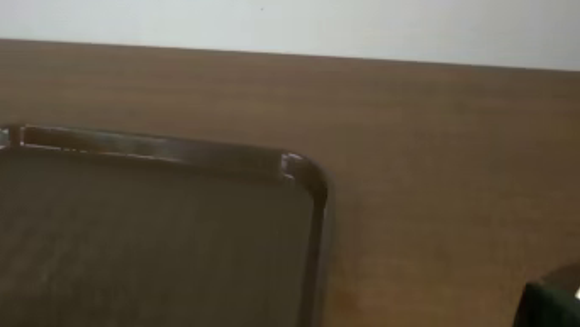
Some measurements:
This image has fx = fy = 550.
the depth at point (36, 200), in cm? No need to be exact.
39 cm
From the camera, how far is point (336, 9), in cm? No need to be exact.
62 cm
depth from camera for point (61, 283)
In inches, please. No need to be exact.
13 in
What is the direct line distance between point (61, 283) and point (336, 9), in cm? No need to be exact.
43 cm
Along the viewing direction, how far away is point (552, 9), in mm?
606 mm
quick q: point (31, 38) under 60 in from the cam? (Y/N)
Y
